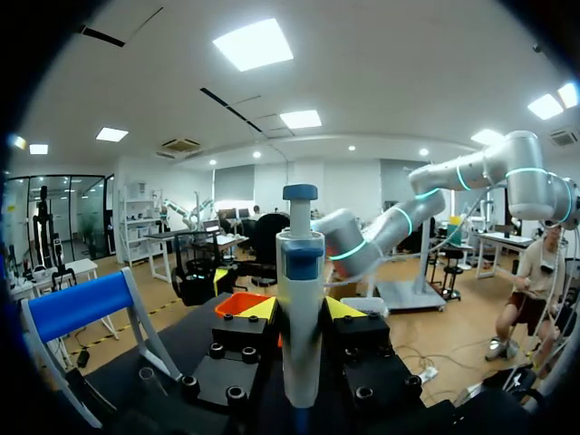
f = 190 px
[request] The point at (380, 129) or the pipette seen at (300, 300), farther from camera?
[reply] the point at (380, 129)
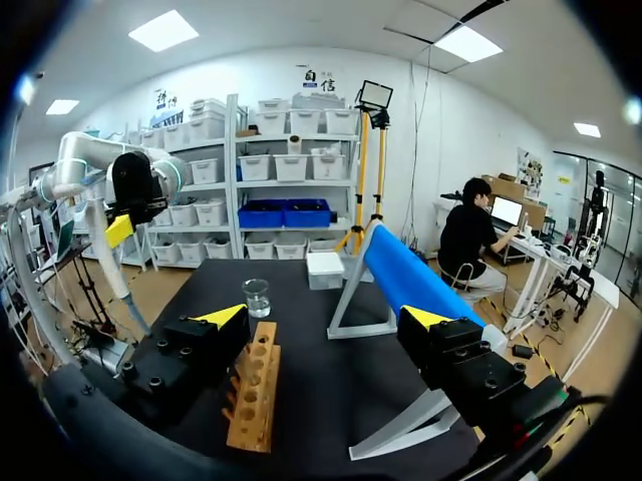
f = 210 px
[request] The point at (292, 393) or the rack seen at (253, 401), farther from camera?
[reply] the point at (292, 393)
